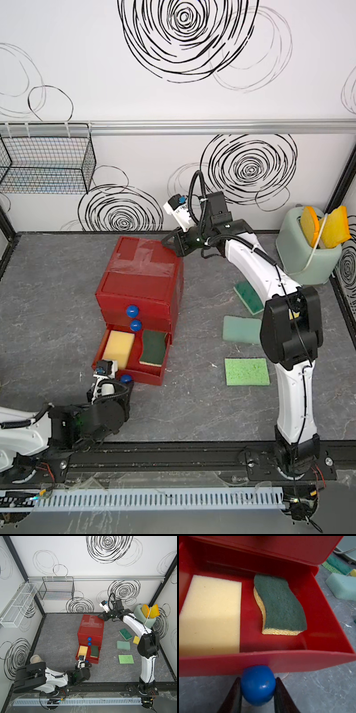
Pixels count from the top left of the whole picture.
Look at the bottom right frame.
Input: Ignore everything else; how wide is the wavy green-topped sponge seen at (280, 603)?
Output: About 2.7 inches.
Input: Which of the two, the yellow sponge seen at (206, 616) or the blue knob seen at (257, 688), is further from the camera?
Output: The yellow sponge.
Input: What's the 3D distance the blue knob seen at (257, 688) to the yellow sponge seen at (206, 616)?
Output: About 3.8 inches.
